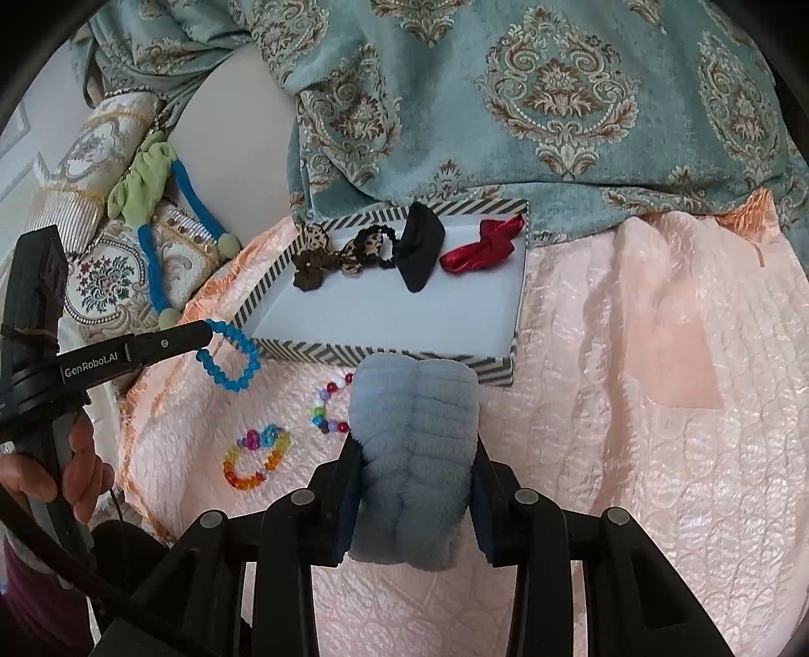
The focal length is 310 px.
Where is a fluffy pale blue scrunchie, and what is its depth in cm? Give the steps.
Position in the image: (414, 411)
Edge pixels: (363, 456), (470, 468)
Span in the image = √((470 - 363)² + (468 - 456)²) = 108 px
True span ≈ 3.6 cm
Depth = focal length · true span / span in the image = 310 · 3.6 / 108 = 10.3 cm
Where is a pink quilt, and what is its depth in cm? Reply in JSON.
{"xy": [658, 395], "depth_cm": 16.5}
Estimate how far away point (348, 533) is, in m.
0.077
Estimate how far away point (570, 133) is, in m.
0.276
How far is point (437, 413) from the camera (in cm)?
10.3
